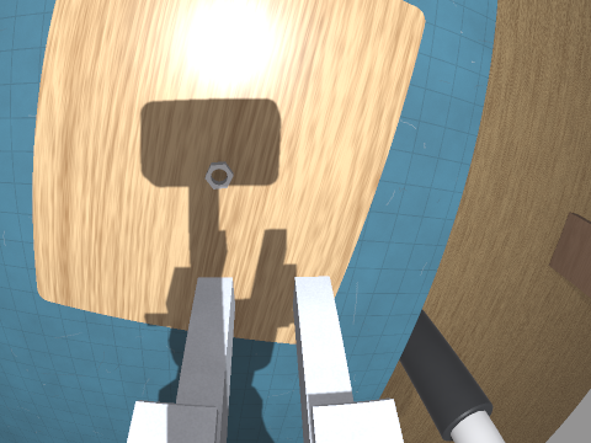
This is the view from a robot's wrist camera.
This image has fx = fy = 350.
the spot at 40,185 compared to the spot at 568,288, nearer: The spot at 40,185.
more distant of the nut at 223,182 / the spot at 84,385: The spot at 84,385.
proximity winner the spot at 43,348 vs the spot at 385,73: The spot at 385,73.
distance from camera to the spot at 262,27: 19.4 cm.
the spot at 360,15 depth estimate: 20.1 cm.
